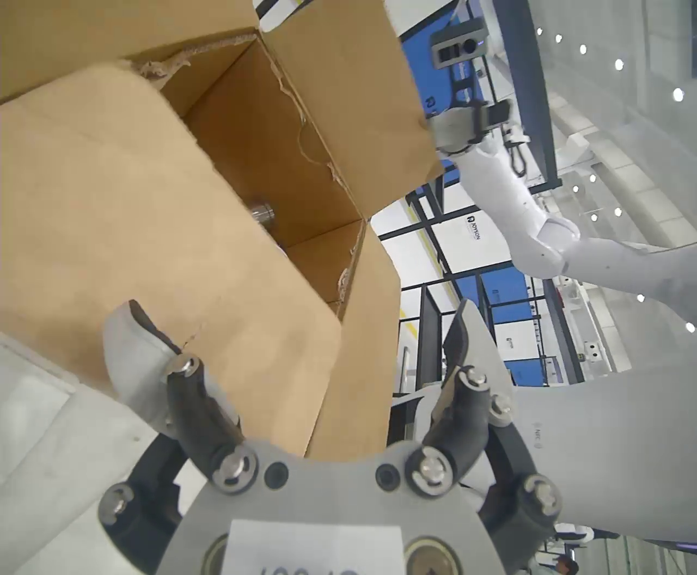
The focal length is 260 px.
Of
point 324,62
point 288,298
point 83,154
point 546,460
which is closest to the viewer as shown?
point 83,154

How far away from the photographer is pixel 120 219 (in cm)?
11.8

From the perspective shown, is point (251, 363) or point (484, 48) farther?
point (484, 48)

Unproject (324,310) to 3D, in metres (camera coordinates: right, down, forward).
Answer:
(-0.007, 0.016, 0.228)

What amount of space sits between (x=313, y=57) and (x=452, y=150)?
21.2 cm

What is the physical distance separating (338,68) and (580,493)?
62.2 cm

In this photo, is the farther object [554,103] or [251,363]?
[554,103]

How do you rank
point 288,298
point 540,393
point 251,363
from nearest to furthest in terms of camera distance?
point 251,363 → point 288,298 → point 540,393

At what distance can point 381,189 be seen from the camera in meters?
0.361

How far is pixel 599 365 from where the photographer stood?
382.6 cm

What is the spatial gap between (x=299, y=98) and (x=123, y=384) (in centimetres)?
30.7

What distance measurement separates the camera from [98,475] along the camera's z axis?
189 mm

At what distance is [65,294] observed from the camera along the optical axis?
0.097 m

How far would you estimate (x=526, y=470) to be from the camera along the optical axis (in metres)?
0.067

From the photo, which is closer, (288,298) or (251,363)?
(251,363)

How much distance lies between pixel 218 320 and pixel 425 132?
338mm

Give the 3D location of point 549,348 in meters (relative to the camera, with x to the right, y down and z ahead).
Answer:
(3.307, 0.854, 3.840)

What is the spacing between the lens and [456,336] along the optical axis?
0.368 ft

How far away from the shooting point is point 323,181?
1.089 ft

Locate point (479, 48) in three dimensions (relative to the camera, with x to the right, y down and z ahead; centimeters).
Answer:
(17.8, -29.7, 29.5)

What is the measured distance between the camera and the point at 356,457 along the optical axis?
0.220 m

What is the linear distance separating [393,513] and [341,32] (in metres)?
0.369

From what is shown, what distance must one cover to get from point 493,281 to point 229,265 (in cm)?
384.5
